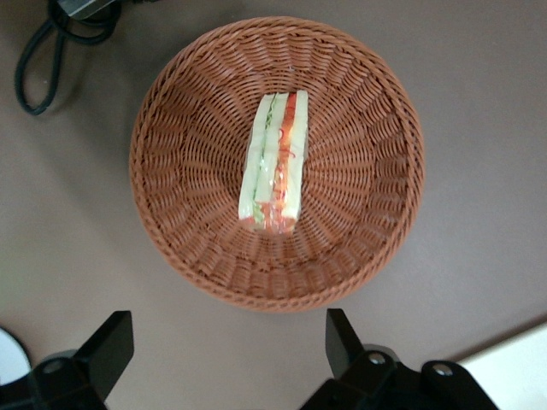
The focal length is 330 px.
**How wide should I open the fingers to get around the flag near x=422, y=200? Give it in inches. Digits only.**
Not in view.

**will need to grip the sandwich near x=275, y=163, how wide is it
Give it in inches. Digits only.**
2.1

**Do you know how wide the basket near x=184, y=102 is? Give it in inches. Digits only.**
11.6

